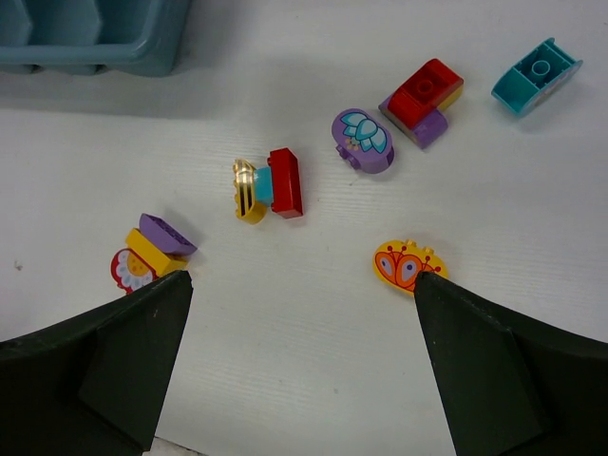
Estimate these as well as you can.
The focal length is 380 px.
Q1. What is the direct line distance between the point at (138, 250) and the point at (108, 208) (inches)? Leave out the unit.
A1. 4.0

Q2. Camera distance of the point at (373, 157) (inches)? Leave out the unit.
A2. 13.3

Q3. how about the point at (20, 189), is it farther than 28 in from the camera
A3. No.

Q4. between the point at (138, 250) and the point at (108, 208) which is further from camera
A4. point at (108, 208)

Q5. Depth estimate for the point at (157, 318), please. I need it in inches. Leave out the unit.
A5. 4.6

